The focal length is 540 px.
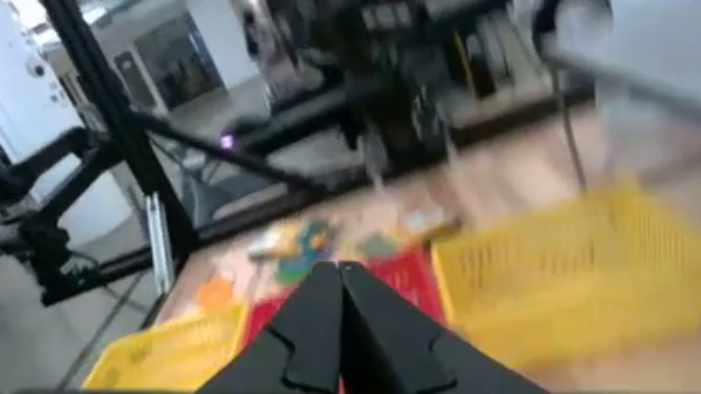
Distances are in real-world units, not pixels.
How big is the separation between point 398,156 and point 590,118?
0.244 meters

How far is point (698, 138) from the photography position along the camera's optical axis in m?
0.568

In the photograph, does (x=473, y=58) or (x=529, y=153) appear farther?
(x=473, y=58)

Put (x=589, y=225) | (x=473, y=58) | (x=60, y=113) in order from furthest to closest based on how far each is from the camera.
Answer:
(x=60, y=113)
(x=473, y=58)
(x=589, y=225)

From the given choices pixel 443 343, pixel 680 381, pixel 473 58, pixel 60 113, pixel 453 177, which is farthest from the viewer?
pixel 60 113

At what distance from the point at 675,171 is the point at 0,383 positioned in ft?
10.058

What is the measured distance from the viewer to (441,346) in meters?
0.070

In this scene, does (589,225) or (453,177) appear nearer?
(589,225)

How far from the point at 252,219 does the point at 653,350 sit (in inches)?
21.91

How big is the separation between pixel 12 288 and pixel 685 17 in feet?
13.668

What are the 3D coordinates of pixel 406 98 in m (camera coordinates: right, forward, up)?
(0.073, 0.738, 0.133)

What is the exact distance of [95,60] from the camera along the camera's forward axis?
2.311ft

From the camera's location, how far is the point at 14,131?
3488 mm

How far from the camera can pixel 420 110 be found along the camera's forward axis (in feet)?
2.496

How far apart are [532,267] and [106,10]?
4.878 meters

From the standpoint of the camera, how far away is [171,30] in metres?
4.612

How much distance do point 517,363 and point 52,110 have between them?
3.940 metres

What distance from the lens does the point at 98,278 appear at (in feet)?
2.729

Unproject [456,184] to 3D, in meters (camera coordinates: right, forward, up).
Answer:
(0.127, 0.678, 0.015)

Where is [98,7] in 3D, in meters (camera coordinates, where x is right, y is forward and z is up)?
(-2.178, 4.395, 1.645)

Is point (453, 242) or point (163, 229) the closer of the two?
point (453, 242)

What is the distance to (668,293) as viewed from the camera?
33.2 cm

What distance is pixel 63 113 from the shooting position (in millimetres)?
3589
